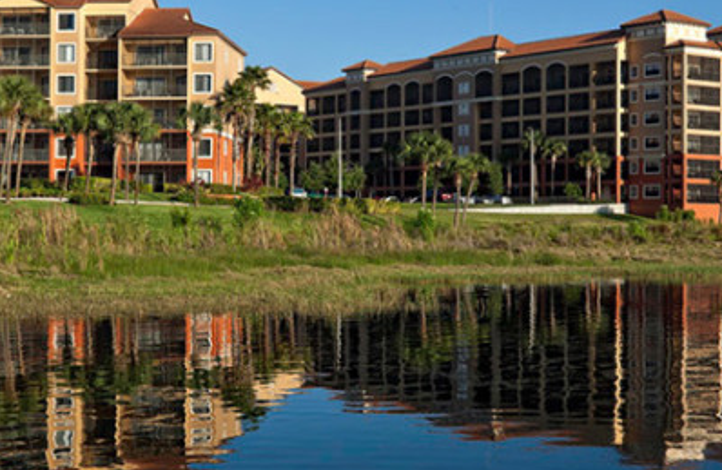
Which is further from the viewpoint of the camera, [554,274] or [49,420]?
[554,274]

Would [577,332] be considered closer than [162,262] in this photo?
Yes

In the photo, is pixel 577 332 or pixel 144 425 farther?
pixel 577 332

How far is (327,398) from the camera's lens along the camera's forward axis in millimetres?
19479

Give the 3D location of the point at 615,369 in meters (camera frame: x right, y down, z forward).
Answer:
(4.92, 2.59, 23.00)

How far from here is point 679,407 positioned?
60.9 ft

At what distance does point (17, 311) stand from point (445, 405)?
58.0 ft

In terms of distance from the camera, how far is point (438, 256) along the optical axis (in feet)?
197

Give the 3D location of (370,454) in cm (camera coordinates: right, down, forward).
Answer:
(12, 276, 1495)

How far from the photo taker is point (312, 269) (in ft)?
164

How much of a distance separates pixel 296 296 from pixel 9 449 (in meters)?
24.4

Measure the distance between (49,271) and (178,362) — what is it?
21131 mm

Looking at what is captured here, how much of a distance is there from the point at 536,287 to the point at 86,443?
35717 millimetres

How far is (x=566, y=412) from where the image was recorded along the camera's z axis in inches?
712

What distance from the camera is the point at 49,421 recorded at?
16584mm

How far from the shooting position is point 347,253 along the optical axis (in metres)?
56.5

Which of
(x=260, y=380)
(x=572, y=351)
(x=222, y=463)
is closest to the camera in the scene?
(x=222, y=463)

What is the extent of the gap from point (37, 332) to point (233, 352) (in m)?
5.76

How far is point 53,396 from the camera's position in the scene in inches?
737

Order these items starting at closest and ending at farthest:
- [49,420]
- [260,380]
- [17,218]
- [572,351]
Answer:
[49,420] < [260,380] < [572,351] < [17,218]

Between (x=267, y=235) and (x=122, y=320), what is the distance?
25.9 meters

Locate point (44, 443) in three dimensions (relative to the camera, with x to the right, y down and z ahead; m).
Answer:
(-4.04, 2.66, 15.04)

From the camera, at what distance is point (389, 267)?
54.6 meters
